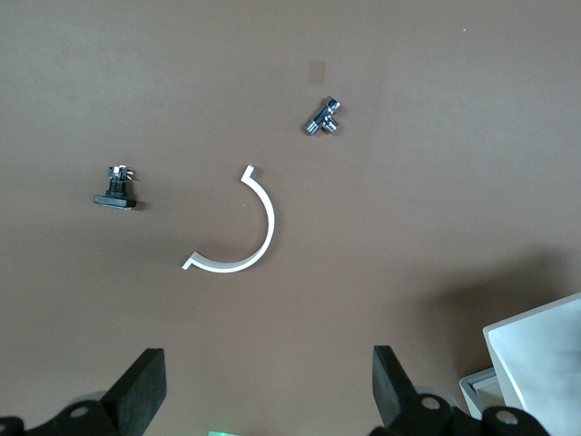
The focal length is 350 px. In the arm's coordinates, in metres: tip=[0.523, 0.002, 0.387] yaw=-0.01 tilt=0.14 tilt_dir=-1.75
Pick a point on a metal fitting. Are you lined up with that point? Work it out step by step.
Metal fitting: pixel (322, 118)
Spot straight below the gripper: (292, 204)
Offset right in the image ≈ 0.047 m
Offset up in the image ≈ 0.128 m
Image right, in the arm's axes = (cos(yaw), sin(yaw)) = (cos(-0.01), sin(-0.01)) = (1.000, -0.010)
Image up, in the arm's axes = (-sin(yaw), cos(yaw)) = (0.010, 1.000)
Move = offset right × image right + offset up × image up = 0.047 × (1.000, -0.010) + 0.128 × (0.010, 1.000) = (0.048, 0.128) m
Goal = tip + move = (0.523, 0.002) + (0.048, 0.128) = (0.571, 0.130) m
Distance to move = √(0.048² + 0.128²) = 0.137 m
Lined up (within 0.02 m)? 0.137 ≥ 0.02, so no
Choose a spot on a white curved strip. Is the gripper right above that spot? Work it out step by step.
White curved strip: pixel (260, 252)
Spot straight below the gripper: (292, 204)
Offset right in the image ≈ -0.051 m
Offset up in the image ≈ -0.074 m
Image right, in the arm's axes = (cos(yaw), sin(yaw)) = (cos(-0.01), sin(-0.01)) = (1.000, -0.010)
Image up, in the arm's axes = (-sin(yaw), cos(yaw)) = (0.010, 1.000)
Move = offset right × image right + offset up × image up = -0.051 × (1.000, -0.010) + (-0.074) × (0.010, 1.000) = (-0.052, -0.073) m
Goal = tip + move = (0.523, 0.002) + (-0.052, -0.073) = (0.471, -0.071) m
Distance to move = √((-0.052)² + (-0.073)²) = 0.090 m
Lined up (within 0.02 m)? 0.090 ≥ 0.02, so no
